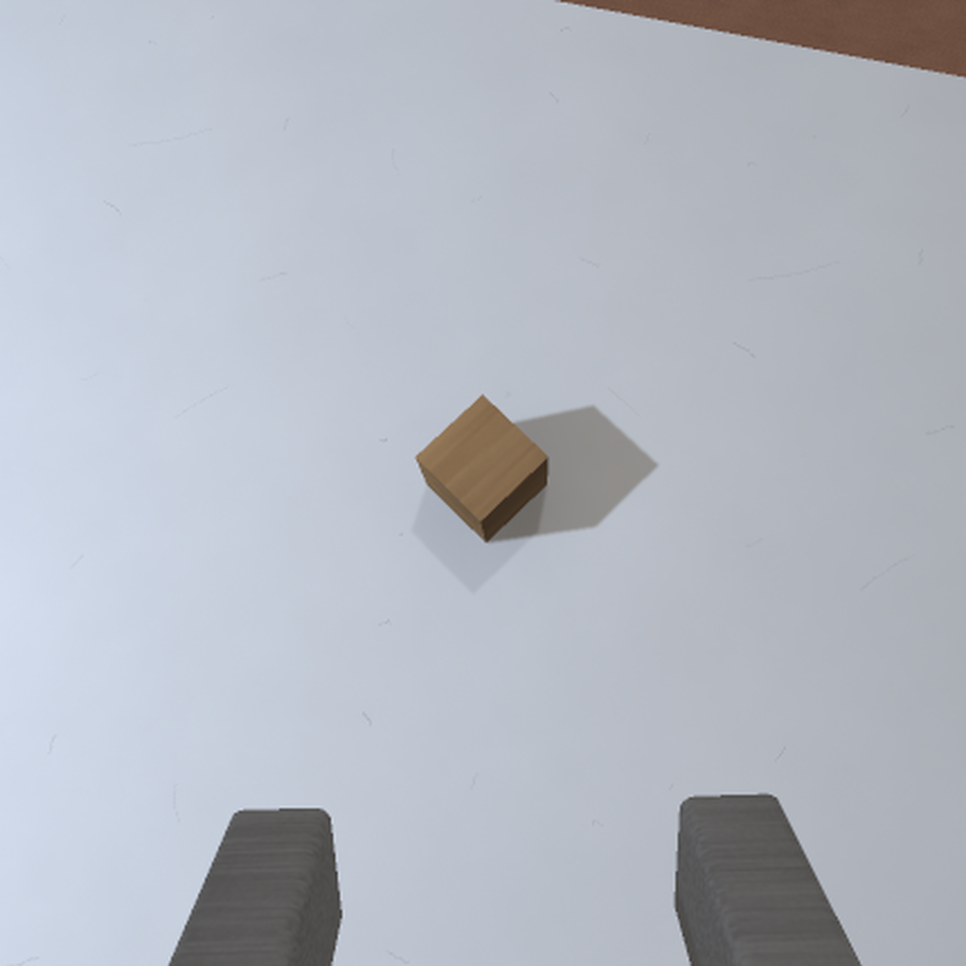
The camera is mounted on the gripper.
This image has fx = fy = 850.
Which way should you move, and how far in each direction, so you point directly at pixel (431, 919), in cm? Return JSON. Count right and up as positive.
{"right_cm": -2.5, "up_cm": -16.9}
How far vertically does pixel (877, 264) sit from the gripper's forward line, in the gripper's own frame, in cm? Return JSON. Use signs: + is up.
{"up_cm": 6.6}
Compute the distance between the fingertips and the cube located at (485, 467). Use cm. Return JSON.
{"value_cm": 22.5}
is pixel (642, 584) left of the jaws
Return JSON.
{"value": false}
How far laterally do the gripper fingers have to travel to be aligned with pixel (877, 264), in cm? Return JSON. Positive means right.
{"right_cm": 17.4}
